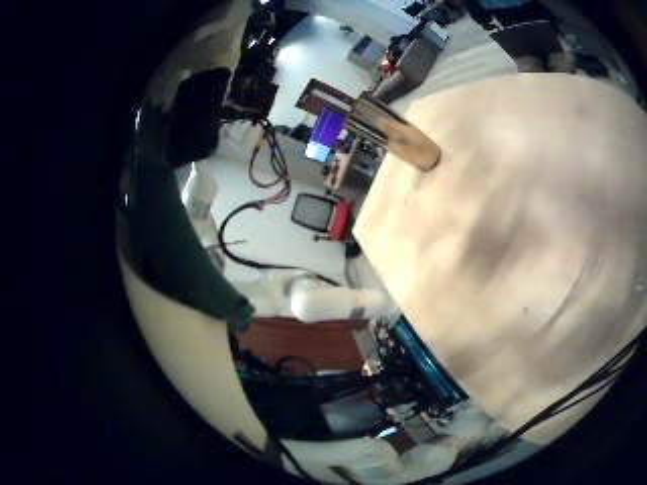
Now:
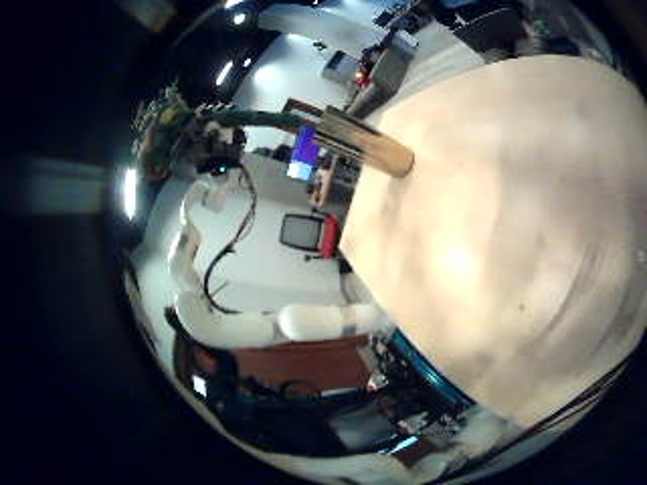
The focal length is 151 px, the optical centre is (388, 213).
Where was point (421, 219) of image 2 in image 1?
[441, 215]
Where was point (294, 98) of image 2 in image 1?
[316, 78]
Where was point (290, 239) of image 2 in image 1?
[301, 218]
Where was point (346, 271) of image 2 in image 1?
[352, 255]
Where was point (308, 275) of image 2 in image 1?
[315, 255]
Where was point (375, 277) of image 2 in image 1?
[386, 265]
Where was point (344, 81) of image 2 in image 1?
[369, 67]
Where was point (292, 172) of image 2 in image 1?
[309, 152]
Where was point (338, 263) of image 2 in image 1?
[345, 247]
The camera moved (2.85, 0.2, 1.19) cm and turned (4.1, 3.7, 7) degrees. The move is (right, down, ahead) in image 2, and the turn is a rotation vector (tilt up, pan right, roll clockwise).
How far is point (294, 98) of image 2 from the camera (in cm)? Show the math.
Same point in image 1: (316, 78)
Lens distortion: too large to triangulate
Estimated depth ≈ 266.1 cm
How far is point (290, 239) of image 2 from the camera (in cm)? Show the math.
Same point in image 1: (301, 218)
Lens distortion: too large to triangulate
Estimated depth ≈ 157.6 cm
